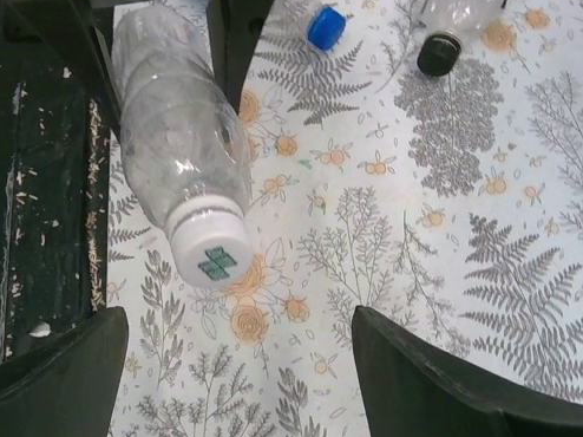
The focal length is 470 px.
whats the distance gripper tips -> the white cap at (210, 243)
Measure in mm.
31
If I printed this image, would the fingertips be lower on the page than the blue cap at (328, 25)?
yes
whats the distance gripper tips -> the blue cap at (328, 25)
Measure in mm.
311
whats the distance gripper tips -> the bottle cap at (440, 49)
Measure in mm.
326
